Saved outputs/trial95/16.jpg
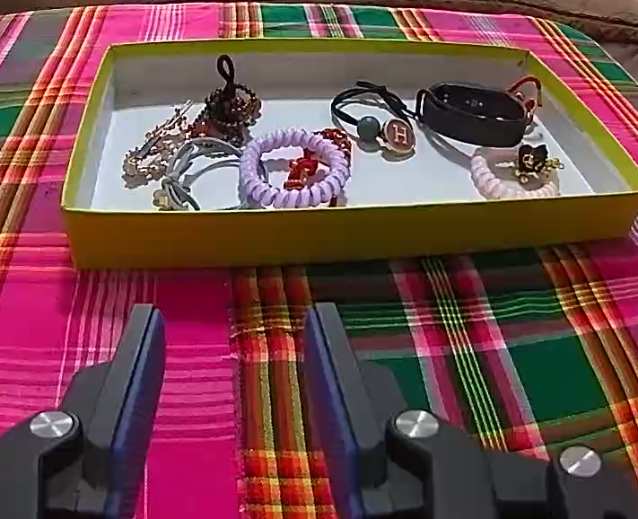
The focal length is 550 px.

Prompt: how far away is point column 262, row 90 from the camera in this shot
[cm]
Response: Roughly 32.5 cm.

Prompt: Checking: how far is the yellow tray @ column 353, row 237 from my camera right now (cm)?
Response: Estimated at 22.5 cm.

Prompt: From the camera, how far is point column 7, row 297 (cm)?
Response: Roughly 19.9 cm.

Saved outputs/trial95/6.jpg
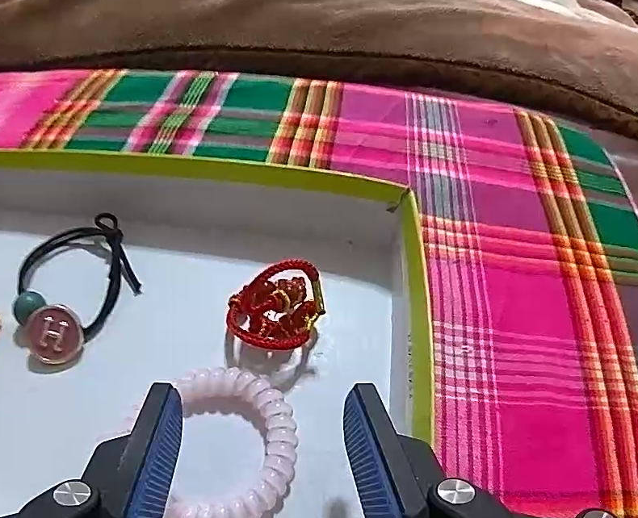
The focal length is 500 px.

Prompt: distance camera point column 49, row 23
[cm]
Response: 54.4 cm from the camera.

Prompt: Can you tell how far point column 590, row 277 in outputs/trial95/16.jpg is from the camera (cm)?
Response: It's about 24.7 cm away.

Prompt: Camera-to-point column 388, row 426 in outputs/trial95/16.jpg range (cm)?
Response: 8.1 cm from the camera.

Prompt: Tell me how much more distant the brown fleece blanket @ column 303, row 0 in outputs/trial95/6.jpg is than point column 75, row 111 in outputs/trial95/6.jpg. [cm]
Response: 32.5 cm behind.

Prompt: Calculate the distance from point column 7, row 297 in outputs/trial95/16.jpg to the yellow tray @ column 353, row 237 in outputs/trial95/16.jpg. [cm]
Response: Roughly 14.5 cm.

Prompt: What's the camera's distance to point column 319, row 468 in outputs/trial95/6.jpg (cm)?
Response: Its depth is about 14.0 cm.

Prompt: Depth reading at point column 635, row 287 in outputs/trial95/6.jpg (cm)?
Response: About 20.5 cm.

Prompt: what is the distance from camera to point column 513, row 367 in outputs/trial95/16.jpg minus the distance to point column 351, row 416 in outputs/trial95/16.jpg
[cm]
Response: Looks like 12.6 cm.

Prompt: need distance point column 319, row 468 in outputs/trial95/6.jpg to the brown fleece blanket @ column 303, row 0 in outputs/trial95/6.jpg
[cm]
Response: Somewhere around 60.5 cm.

